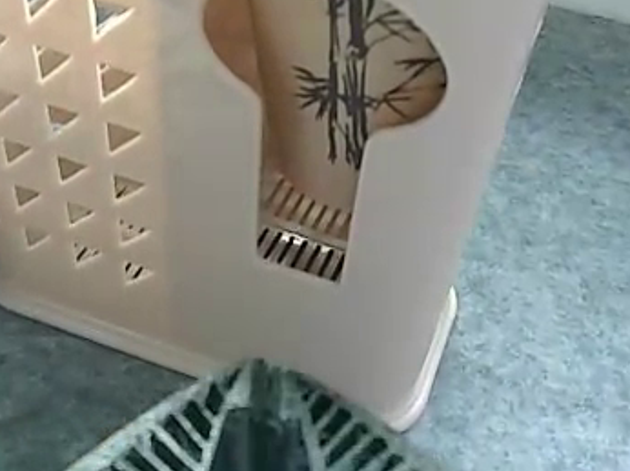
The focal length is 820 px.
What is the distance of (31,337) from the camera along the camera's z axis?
0.24 meters

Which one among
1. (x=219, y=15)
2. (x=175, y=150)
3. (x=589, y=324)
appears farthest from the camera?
(x=589, y=324)

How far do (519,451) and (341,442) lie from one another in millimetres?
137

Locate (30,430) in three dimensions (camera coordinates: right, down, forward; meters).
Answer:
(-0.077, 0.052, 0.222)

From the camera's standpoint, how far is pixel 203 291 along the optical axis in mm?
217

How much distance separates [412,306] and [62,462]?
0.10m

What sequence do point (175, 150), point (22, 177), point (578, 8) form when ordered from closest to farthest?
point (175, 150), point (22, 177), point (578, 8)

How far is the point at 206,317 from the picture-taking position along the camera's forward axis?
224mm

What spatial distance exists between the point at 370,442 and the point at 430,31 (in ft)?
0.24

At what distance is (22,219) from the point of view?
223 millimetres

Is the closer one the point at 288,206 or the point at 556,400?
the point at 288,206

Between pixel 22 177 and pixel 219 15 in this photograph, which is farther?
pixel 22 177

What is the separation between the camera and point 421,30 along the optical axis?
0.15 m

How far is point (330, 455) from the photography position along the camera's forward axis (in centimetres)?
10.9

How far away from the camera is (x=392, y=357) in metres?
0.21

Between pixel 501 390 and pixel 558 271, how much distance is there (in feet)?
0.20

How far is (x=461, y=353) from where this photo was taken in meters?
0.26

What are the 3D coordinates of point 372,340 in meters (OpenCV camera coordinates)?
(0.014, 0.027, 0.207)

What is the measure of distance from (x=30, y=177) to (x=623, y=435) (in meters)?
0.18

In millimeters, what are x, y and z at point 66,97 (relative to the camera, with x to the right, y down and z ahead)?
(-56, -31, 185)

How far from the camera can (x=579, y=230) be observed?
0.30 meters

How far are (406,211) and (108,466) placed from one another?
0.296 feet
